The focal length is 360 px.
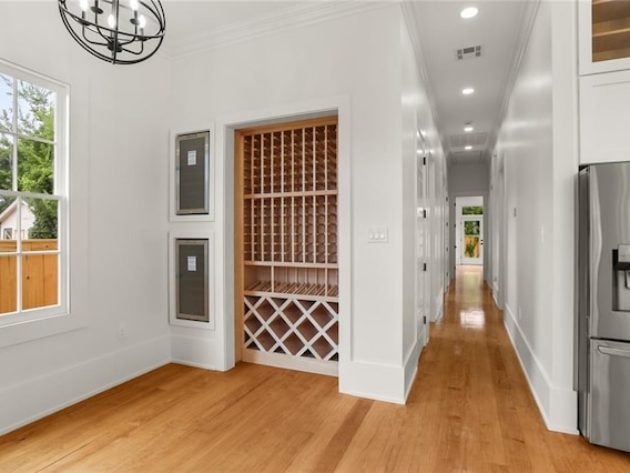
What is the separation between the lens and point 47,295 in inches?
102

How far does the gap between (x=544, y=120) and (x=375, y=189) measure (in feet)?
4.10

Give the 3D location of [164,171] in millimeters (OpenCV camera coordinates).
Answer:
(-1442, -624, 3463)

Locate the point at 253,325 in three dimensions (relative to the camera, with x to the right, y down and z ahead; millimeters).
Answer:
(-594, 867, 3470)

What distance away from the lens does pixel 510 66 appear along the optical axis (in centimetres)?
369

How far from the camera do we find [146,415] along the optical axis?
2.46 metres

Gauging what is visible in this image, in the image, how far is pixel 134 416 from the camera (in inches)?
96.3

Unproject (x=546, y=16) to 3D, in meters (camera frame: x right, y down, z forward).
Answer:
(1.57, -1.49, 2.36)

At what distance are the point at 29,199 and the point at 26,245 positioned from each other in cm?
32

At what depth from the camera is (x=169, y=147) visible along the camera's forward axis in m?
3.48

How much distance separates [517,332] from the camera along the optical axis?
3.56 meters

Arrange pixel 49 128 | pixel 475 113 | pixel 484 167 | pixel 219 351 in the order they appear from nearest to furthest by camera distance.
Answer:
pixel 49 128
pixel 219 351
pixel 475 113
pixel 484 167

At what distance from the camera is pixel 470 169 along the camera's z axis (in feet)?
29.7

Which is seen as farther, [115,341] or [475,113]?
[475,113]

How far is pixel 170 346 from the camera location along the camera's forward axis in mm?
3505

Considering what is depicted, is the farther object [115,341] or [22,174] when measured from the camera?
[115,341]

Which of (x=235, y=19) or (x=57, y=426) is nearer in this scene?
(x=57, y=426)

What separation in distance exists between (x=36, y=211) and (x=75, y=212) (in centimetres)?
24

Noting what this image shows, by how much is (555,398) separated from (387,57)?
2.55 m

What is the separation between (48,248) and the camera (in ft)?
8.50

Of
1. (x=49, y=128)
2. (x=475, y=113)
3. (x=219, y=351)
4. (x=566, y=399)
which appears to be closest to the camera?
(x=566, y=399)

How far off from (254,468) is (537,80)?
10.6 feet

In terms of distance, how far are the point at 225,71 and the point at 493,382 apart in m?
3.54
